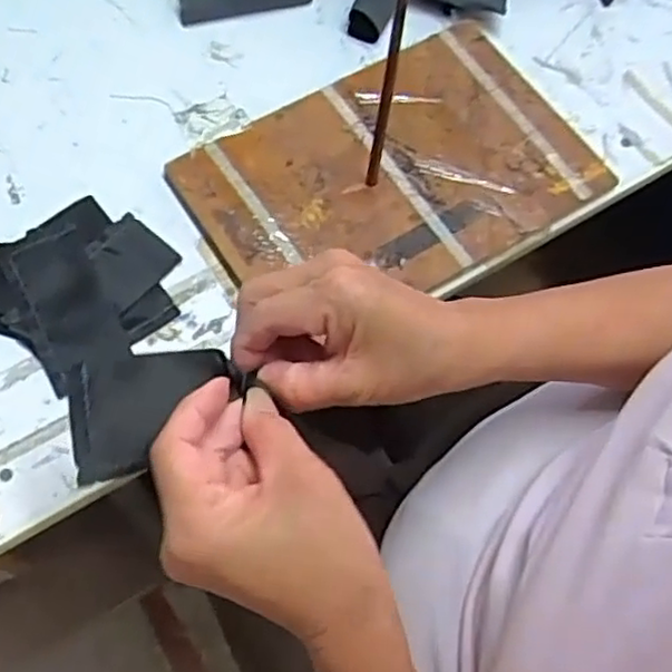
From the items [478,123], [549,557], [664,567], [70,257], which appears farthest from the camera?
[478,123]

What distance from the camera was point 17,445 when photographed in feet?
1.474

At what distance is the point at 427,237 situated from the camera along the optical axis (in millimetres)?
517

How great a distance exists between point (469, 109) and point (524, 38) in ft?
0.302

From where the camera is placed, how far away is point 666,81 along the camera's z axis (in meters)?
0.612

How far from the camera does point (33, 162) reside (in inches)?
20.81

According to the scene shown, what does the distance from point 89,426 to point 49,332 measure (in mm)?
184

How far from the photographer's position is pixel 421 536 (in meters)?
0.415

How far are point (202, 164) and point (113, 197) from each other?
2.70 inches

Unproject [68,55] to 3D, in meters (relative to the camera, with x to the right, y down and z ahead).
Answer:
(-0.211, -0.222, 0.567)

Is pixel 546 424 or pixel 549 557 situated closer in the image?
pixel 549 557

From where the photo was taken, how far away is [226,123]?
54.8 cm

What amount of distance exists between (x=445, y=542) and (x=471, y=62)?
367 millimetres

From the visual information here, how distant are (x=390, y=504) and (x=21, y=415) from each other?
248 mm

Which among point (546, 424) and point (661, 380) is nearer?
point (661, 380)

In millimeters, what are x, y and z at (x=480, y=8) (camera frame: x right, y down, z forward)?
(114, -260, 603)

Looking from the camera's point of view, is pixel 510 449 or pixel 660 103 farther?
pixel 660 103

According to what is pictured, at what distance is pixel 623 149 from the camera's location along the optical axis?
577 mm

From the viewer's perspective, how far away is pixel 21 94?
21.88 inches

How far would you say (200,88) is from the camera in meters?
0.568

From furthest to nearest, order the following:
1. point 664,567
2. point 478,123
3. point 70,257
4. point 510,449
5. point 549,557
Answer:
point 478,123
point 70,257
point 510,449
point 549,557
point 664,567

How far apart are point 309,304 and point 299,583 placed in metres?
0.114

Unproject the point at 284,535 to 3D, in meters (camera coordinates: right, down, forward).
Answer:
(-0.020, 0.074, 0.281)
